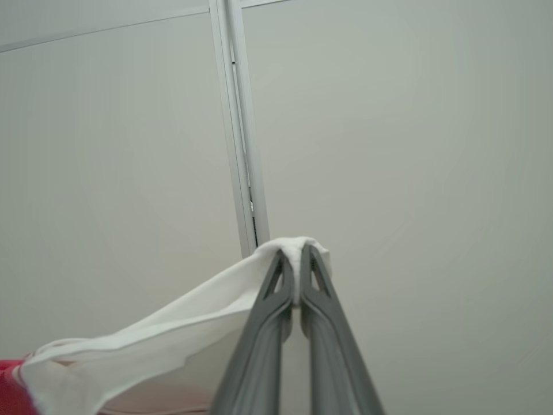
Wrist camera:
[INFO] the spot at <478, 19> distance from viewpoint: 55.2 centimetres
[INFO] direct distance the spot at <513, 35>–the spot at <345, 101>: 37.2 centimetres
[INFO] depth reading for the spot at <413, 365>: 61.1 centimetres
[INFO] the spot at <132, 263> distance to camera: 66.2 centimetres
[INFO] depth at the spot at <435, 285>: 59.9 centimetres
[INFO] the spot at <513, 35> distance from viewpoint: 54.7 centimetres
